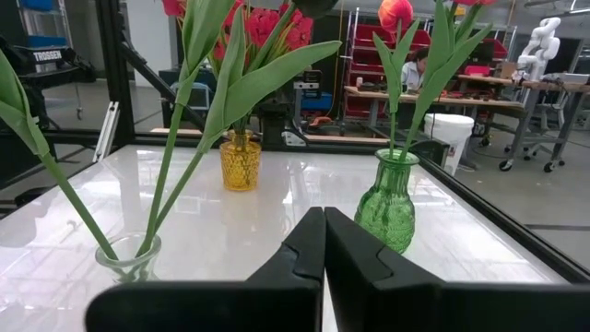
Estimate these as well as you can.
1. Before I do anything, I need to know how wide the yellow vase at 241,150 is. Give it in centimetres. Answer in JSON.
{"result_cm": 6.6}
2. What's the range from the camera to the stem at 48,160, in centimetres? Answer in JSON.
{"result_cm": 14.1}
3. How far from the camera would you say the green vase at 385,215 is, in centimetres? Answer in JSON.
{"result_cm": 35.3}
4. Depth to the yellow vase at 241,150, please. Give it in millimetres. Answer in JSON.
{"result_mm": 511}
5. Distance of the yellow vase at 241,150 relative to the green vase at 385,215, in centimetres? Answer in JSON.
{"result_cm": 27.0}
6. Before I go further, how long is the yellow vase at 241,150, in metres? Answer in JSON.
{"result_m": 0.097}
